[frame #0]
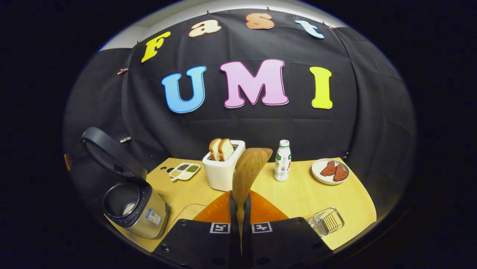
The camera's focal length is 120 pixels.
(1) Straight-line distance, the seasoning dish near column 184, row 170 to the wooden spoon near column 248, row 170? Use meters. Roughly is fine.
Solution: 0.61
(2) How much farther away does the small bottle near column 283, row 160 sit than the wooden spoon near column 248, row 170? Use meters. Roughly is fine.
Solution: 0.33
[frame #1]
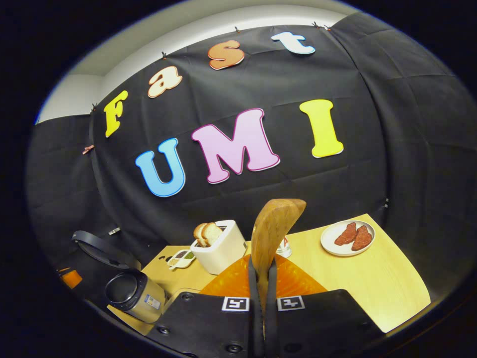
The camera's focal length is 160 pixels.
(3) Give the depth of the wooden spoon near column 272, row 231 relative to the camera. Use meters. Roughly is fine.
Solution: 0.10
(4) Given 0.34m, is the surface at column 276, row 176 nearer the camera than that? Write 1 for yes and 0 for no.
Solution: 0
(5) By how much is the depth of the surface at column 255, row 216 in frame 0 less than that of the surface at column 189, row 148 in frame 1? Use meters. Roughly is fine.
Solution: 0.69
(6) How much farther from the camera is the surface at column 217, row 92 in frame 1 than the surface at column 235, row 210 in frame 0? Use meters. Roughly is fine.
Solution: 0.60
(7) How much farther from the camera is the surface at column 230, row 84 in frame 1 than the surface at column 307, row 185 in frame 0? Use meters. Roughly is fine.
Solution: 0.27
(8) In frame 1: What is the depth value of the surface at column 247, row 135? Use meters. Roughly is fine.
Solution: 0.71
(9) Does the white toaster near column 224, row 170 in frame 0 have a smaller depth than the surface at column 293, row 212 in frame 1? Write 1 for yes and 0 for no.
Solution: 0
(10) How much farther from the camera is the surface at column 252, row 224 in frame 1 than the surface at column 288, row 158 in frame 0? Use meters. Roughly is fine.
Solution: 0.37
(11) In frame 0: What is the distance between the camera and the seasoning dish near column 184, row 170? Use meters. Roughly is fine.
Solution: 0.59
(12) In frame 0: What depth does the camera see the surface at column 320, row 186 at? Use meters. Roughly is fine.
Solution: 0.37
